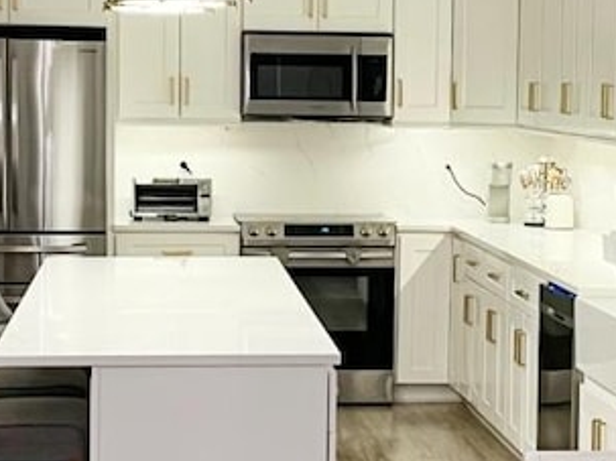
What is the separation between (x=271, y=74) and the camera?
8160mm

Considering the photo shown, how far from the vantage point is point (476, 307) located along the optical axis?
773 cm

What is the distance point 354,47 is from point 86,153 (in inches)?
55.4

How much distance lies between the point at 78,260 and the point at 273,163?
2152 mm

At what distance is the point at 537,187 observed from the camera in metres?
8.19

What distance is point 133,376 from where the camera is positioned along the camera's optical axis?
4266 mm

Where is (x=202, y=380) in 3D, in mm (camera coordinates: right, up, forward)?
(-269, -383, 4280)

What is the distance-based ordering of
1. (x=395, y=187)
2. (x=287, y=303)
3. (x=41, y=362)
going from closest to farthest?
(x=41, y=362), (x=287, y=303), (x=395, y=187)

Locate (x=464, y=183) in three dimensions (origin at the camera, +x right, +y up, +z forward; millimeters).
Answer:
(816, 244, 8737)

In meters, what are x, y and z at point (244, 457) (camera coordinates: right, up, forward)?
(-0.16, -0.58, 4.29)

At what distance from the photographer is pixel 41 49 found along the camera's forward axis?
25.7 feet

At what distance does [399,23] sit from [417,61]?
8.3 inches

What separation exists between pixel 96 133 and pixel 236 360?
12.5 ft

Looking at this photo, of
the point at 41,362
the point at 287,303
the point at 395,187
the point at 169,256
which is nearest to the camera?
the point at 41,362

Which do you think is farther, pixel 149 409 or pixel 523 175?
pixel 523 175

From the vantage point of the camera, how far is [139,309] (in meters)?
5.14

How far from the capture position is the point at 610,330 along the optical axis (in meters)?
5.23

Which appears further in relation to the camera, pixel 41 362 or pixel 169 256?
pixel 169 256

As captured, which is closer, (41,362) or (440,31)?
(41,362)

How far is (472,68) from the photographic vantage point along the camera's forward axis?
326 inches

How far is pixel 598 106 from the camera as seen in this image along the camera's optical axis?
6771 millimetres

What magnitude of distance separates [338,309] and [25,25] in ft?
6.60

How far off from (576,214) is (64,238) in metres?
2.43
